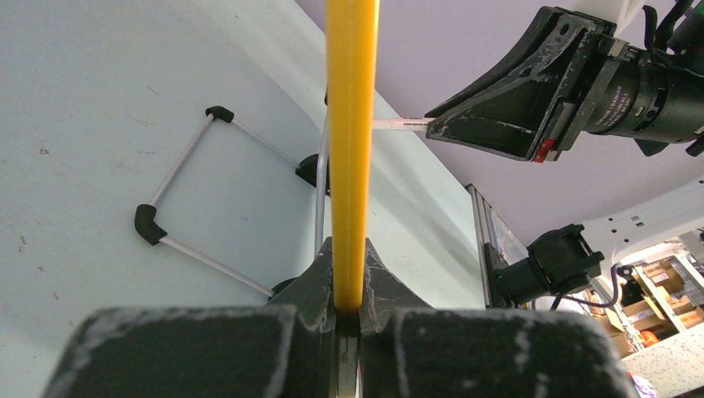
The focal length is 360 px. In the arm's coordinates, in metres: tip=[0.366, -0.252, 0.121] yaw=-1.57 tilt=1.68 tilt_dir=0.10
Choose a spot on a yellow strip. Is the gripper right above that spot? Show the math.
Yellow strip: pixel (350, 174)
Where the gripper would land: (212, 346)
Offset right in the picture ≈ -0.049 m (as if seen from straight overhead; perspective puts the point's pixel right of the landing spot)
Offset up in the picture ≈ -0.048 m (as if seen from straight overhead; perspective puts the point's pixel above the landing spot)
Picture right, in the arm's axes = (cos(yaw), sin(yaw)) = (cos(-1.57), sin(-1.57)) = (0.001, -1.000)
Picture up, in the arm's axes = (-sin(yaw), cos(yaw)) = (1.000, 0.001)
Move = offset right × picture right + offset up × picture up = -0.049 × (0.001, -1.000) + (-0.048) × (1.000, 0.001) = (-0.048, 0.049) m
Goal = tip + move = (0.366, -0.252) + (-0.048, 0.049) = (0.318, -0.203) m
Length of the move = √((-0.048)² + 0.049²) = 0.069 m
Lined up (within 0.02 m)? 0.069 ≥ 0.02, so no
